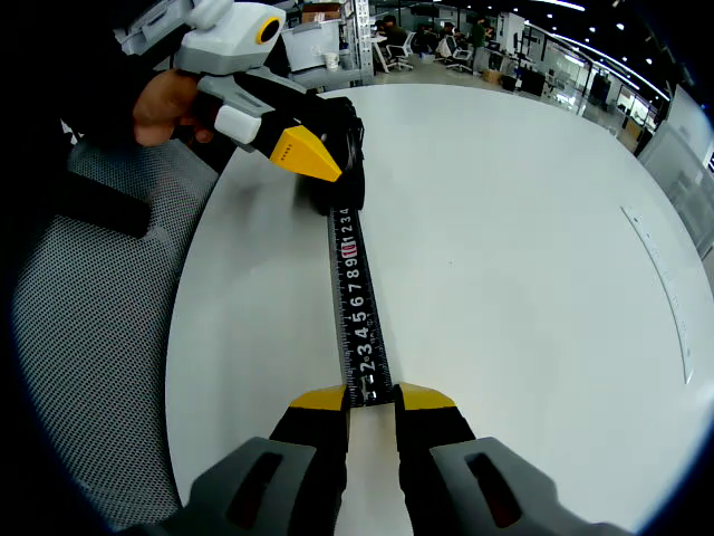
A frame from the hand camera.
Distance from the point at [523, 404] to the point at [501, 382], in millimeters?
24
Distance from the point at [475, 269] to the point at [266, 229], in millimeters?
178
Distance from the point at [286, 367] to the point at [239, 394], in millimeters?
41
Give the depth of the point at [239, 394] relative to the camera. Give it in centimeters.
12.7
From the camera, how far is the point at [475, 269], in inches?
6.3
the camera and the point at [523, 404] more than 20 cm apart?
no
